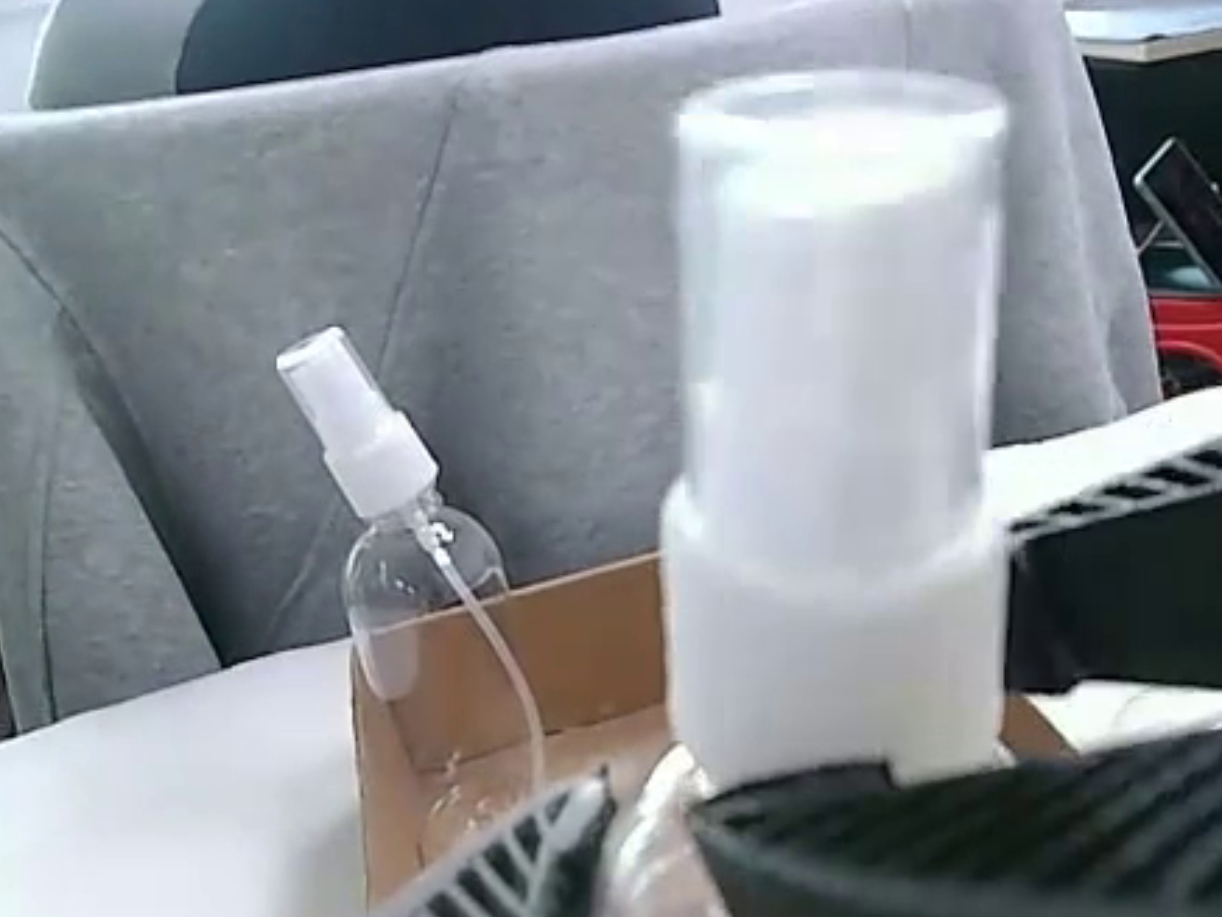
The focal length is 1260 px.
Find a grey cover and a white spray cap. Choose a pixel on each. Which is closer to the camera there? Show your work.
Grey cover: pixel (465, 211), depth ≈ 49.5 cm
White spray cap: pixel (378, 462), depth ≈ 31.6 cm
Compare the depths: 31.6 < 49.5
Answer: white spray cap
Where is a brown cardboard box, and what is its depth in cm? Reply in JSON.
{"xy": [440, 750], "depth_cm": 36.4}
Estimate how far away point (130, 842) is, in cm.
41.3
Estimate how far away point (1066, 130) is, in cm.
57.4
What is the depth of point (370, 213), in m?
0.489
